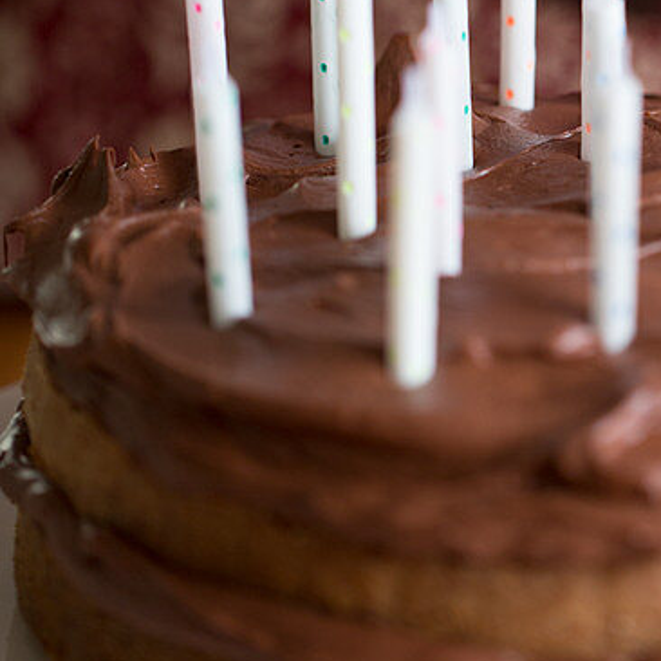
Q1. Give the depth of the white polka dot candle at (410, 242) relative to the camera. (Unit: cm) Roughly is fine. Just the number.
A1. 45

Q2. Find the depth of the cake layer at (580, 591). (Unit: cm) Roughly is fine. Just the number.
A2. 46

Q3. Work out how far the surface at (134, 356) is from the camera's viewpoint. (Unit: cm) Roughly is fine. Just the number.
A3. 48

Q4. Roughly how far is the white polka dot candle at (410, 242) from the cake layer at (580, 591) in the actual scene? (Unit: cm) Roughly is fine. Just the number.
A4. 6

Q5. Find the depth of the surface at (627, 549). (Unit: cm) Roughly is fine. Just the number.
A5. 45

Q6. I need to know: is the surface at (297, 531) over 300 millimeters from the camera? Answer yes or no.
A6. yes

